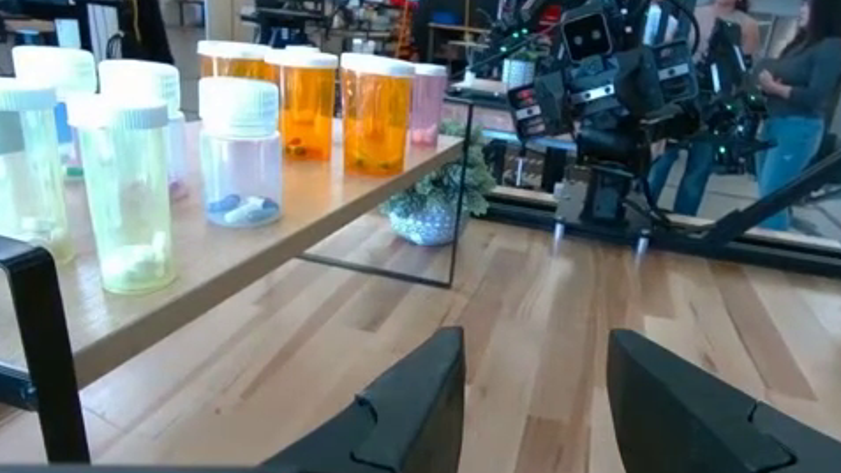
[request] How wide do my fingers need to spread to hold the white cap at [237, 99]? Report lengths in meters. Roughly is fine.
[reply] 0.03 m.
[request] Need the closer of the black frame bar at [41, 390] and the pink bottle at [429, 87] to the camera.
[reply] The black frame bar.
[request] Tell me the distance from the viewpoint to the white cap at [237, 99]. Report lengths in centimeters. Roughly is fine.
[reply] 23 cm.
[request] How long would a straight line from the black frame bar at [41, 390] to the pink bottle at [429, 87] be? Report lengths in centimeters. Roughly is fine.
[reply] 36 cm.
